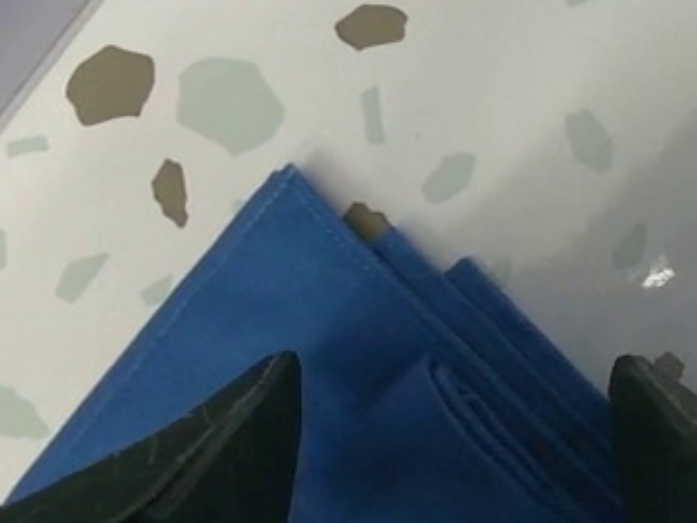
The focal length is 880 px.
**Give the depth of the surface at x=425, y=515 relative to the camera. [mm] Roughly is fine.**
158 mm

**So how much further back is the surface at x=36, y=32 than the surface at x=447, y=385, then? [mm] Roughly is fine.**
40 mm

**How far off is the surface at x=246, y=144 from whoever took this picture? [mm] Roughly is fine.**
176 mm

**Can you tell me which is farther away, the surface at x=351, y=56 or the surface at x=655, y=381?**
the surface at x=351, y=56

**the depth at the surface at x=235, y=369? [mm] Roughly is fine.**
176 mm

